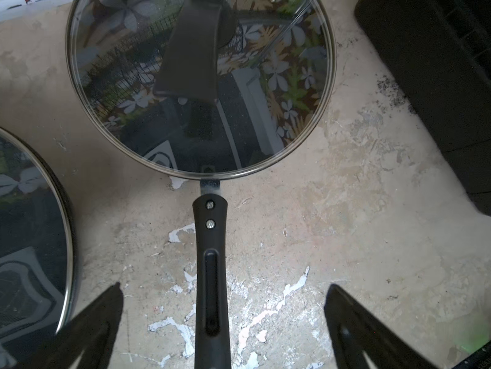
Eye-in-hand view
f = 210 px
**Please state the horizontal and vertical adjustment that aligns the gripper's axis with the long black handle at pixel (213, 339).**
10 millimetres left and 91 millimetres down

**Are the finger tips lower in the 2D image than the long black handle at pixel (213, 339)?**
no

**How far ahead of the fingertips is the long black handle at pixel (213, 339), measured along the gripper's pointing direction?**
31 millimetres

